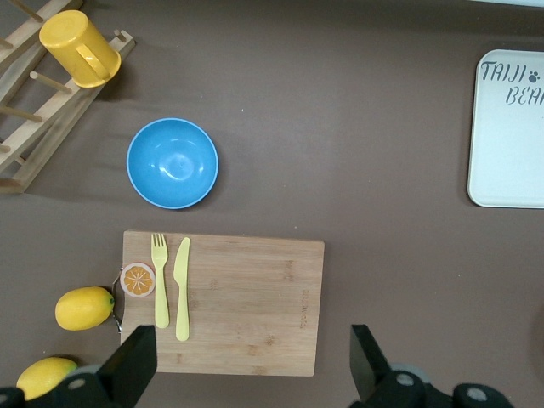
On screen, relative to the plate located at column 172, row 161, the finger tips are lower.
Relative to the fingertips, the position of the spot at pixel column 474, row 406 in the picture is lower.
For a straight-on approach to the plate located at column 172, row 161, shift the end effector 15.3 centimeters left and 10.3 centimeters up.
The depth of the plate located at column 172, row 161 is 52.5 centimeters.
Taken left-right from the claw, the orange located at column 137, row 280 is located 21.4 centimeters left.
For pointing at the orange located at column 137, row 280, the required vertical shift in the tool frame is down.
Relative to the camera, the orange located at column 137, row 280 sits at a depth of 53.3 centimeters.
